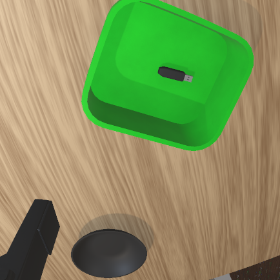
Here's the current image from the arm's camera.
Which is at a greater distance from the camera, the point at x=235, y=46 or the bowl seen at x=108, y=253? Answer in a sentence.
Measured from the camera, the farther of the point at x=235, y=46 and the bowl seen at x=108, y=253 is the bowl seen at x=108, y=253.

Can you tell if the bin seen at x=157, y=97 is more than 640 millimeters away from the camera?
no

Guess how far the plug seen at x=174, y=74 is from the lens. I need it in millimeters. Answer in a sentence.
The plug seen at x=174, y=74 lies at roughly 360 millimeters from the camera.

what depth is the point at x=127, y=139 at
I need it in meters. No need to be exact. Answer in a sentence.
The z-distance from the camera to the point at x=127, y=139 is 0.42 meters.

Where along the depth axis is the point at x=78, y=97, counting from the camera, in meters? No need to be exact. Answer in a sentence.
Looking through the camera, the point at x=78, y=97 is about 0.38 meters away.

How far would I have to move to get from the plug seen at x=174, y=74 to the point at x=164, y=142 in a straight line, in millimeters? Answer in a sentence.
The actual distance between the plug seen at x=174, y=74 and the point at x=164, y=142 is close to 91 millimeters.

